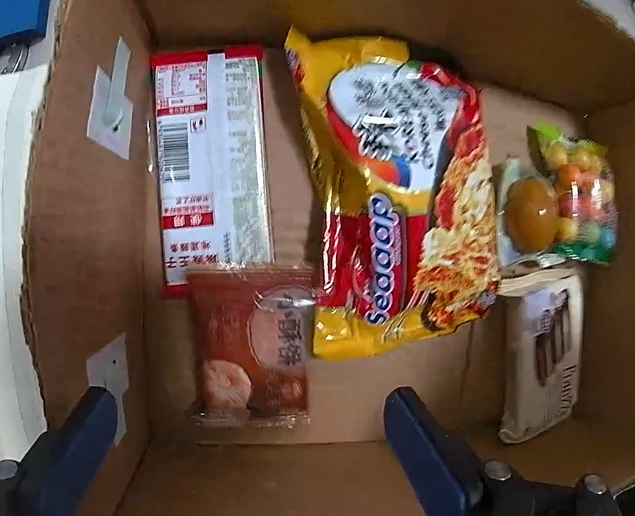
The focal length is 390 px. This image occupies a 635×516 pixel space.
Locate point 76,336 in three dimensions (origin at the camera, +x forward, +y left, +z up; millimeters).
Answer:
(114, 84, -27)

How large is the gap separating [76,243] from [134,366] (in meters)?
0.089

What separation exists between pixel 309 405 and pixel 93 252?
0.491 feet

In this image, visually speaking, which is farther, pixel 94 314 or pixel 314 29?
pixel 314 29

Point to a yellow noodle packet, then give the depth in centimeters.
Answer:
(396, 197), 19.6 centimeters

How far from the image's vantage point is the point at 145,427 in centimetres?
19.0

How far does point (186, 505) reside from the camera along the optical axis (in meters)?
0.149

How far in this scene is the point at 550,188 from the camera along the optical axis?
0.761 ft

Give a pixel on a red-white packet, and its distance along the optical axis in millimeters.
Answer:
[211, 166], 197 millimeters

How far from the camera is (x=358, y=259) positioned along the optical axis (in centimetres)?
20.3

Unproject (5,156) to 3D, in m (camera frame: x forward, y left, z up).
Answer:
(0.165, 0.176, 0.065)

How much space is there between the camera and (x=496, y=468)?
73 millimetres

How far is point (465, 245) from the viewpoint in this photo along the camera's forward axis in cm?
20.9

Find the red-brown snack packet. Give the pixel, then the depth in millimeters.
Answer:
(252, 344), 200 millimeters

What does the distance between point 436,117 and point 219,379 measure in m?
0.190

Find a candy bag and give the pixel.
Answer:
(570,190)

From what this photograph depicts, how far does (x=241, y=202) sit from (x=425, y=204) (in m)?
0.098

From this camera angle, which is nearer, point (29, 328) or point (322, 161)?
point (29, 328)

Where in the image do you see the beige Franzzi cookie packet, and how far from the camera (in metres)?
(543, 353), 0.224 metres

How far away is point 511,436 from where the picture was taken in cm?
21.9

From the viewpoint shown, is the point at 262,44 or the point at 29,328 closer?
the point at 29,328

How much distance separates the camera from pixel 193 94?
0.193 m
